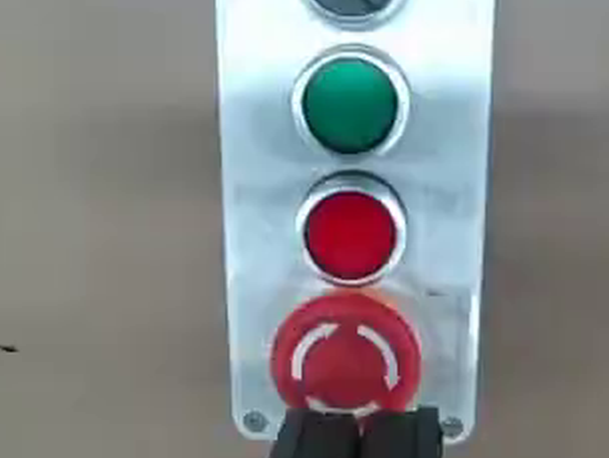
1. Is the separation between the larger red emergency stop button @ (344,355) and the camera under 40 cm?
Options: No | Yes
Yes
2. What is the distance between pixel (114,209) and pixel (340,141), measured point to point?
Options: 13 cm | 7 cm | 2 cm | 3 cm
13 cm
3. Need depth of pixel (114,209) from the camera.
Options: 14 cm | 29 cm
29 cm
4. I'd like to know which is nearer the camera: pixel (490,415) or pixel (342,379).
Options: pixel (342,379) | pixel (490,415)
pixel (342,379)
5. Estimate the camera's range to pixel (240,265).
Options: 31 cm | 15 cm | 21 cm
21 cm
